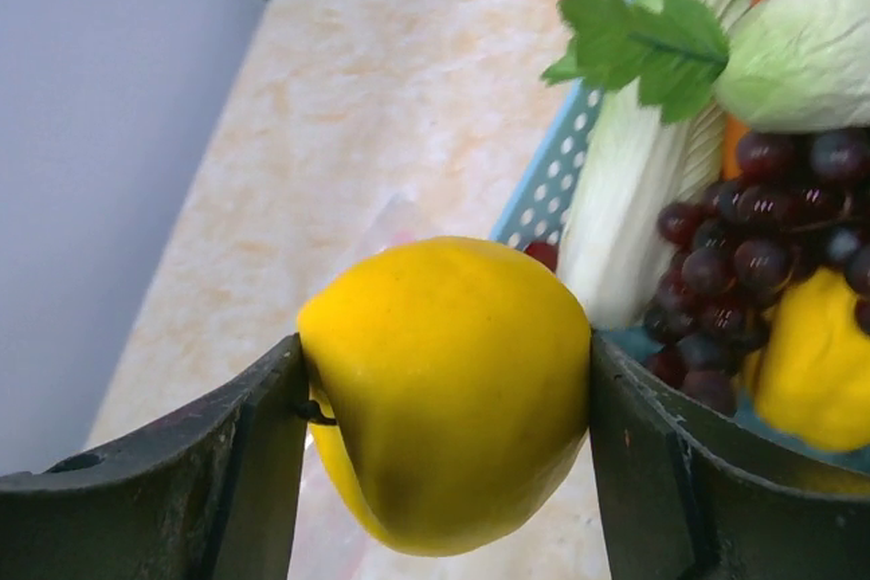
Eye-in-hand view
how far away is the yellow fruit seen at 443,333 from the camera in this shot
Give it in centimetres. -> 11.9 centimetres from the camera.
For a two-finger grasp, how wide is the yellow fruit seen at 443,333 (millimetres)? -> Approximately 59 millimetres.
